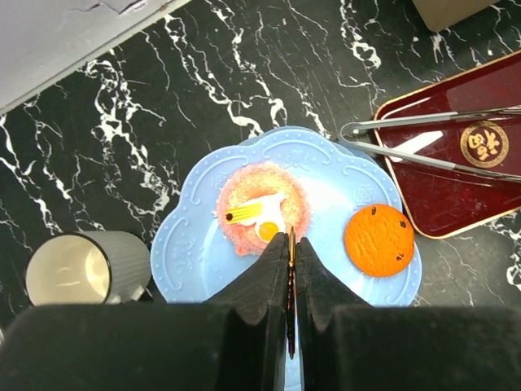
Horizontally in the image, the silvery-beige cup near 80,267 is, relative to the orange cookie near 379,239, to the left.
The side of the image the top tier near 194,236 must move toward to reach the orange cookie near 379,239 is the right.
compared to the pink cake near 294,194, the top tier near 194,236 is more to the left in this shot.
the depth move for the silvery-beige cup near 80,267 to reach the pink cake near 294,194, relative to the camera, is closer
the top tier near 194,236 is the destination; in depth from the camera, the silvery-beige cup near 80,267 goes closer
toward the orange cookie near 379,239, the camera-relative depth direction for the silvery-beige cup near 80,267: closer
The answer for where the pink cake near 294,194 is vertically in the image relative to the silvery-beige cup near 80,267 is up.
